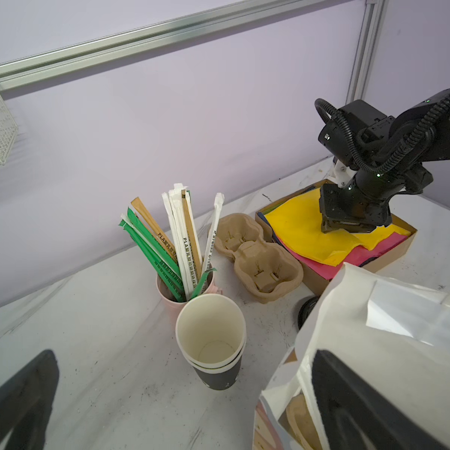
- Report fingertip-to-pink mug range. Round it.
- Around 11 inches.
